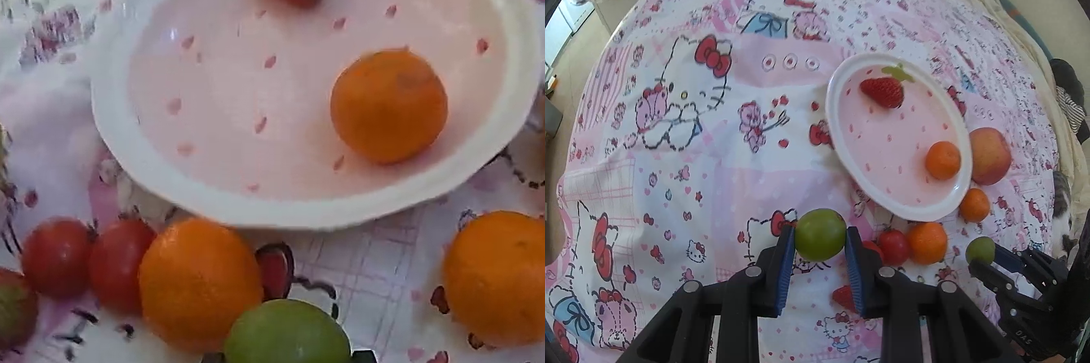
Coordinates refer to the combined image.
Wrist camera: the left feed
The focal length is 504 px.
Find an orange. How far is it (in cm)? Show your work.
Position in the image: (388, 104)
Edge pixels: (355, 61), (423, 152)
Apparent size = √((423 - 355)² + (152 - 61)²) = 114 px
Physical size ≈ 4.1 cm
Distance = focal length × physical size / apparent size = 504 × 4.1 / 114 = 18.1 cm
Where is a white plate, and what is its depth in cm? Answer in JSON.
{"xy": [520, 23], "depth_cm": 18.6}
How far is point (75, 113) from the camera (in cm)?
22.2
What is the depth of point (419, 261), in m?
0.173
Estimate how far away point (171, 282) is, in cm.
15.2
